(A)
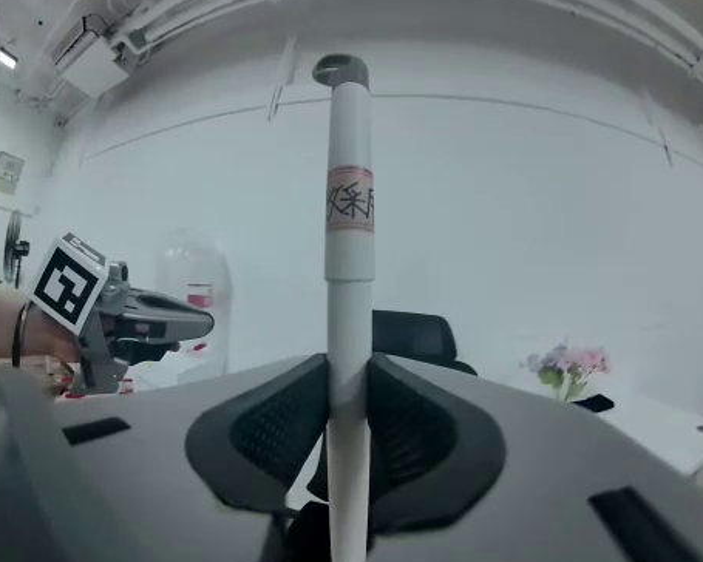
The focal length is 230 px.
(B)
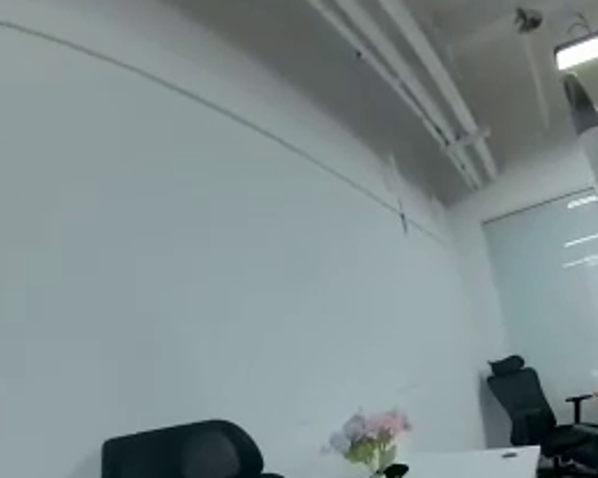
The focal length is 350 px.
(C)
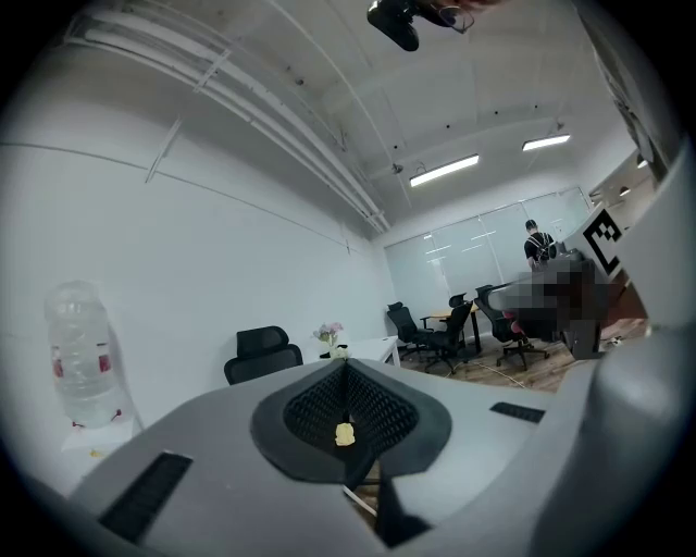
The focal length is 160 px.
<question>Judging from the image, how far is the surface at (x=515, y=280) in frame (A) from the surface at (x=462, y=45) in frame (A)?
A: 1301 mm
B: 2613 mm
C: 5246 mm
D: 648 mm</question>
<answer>A: 1301 mm</answer>
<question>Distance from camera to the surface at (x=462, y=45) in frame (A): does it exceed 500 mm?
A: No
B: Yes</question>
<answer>B: Yes</answer>
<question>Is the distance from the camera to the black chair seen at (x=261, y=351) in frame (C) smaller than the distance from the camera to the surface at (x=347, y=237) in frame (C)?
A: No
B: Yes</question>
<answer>B: Yes</answer>
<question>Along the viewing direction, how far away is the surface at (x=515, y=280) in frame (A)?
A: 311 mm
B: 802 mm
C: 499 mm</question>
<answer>B: 802 mm</answer>
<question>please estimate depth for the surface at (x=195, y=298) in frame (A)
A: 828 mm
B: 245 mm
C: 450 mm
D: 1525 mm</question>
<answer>A: 828 mm</answer>
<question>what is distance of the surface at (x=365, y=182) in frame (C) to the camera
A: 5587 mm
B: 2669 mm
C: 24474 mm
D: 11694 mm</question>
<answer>B: 2669 mm</answer>
